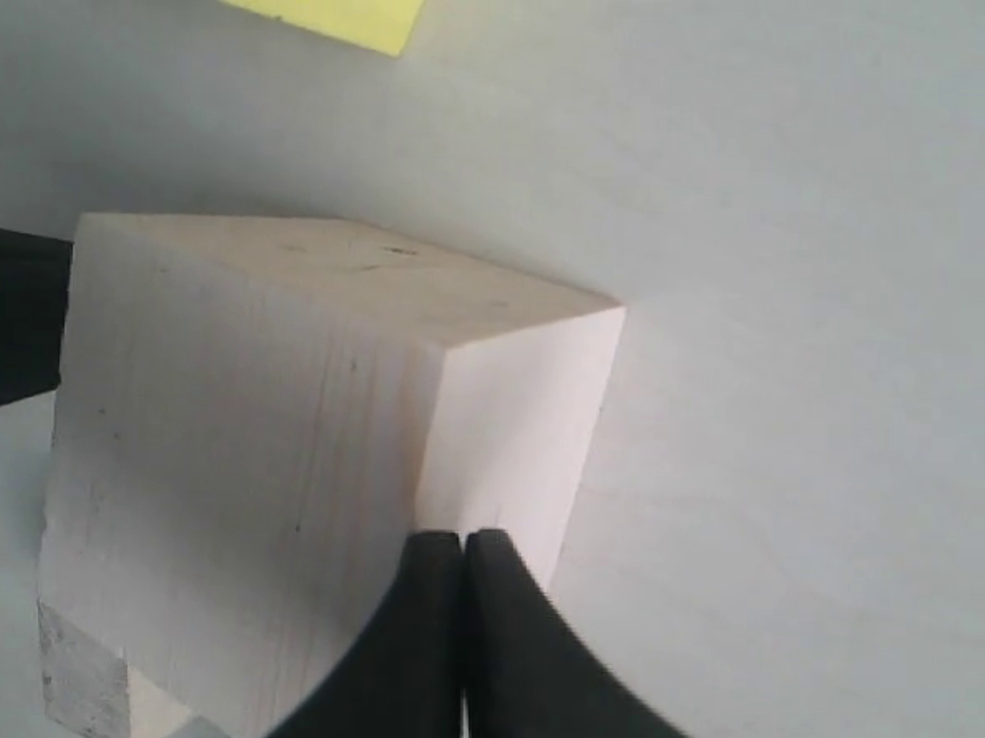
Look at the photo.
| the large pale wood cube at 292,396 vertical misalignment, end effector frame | 1.0 inches up. |
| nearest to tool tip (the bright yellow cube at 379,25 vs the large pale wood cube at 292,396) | The large pale wood cube. |
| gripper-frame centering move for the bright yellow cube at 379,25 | 0.7 inches left; 3.2 inches up. |
